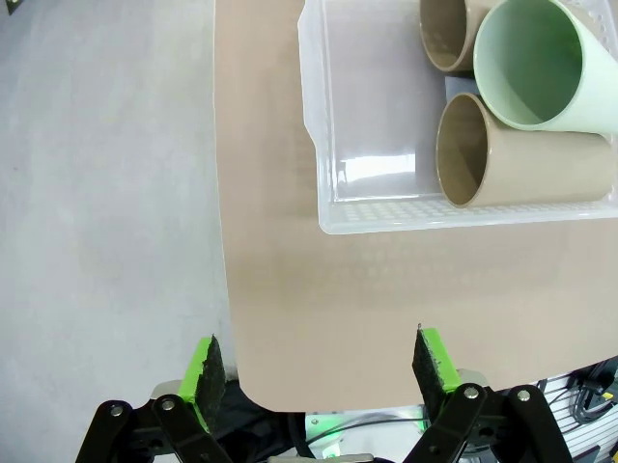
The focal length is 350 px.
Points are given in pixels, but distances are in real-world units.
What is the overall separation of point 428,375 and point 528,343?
11.56 inches

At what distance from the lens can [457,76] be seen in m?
0.263

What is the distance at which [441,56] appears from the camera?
0.250 metres

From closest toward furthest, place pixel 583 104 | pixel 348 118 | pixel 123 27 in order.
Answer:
pixel 583 104 → pixel 348 118 → pixel 123 27

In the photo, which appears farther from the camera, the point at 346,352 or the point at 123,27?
the point at 123,27

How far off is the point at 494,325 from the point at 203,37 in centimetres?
119.3

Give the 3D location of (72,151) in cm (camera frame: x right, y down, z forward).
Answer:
(-91.4, -32.8, 111.6)

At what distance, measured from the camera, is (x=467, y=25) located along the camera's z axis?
18.1 centimetres

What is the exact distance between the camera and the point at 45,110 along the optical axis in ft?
3.544

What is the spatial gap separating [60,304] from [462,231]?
1.575 meters

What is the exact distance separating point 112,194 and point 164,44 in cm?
57.6

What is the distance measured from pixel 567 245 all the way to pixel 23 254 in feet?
5.909

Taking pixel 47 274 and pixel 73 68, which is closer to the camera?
pixel 73 68

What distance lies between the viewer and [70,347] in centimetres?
128.2

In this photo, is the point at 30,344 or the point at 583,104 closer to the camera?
the point at 583,104

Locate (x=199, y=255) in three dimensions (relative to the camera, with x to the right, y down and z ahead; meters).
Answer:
(-0.380, 0.066, 1.181)

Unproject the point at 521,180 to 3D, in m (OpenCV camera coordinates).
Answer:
(0.143, -0.037, 0.202)

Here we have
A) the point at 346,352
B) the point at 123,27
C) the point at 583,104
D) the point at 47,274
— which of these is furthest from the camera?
the point at 47,274

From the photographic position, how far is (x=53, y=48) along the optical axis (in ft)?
3.359

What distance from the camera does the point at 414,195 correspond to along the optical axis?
0.295 metres

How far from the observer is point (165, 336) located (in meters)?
1.248

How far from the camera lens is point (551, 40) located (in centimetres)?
16.5

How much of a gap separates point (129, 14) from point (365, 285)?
4.395ft
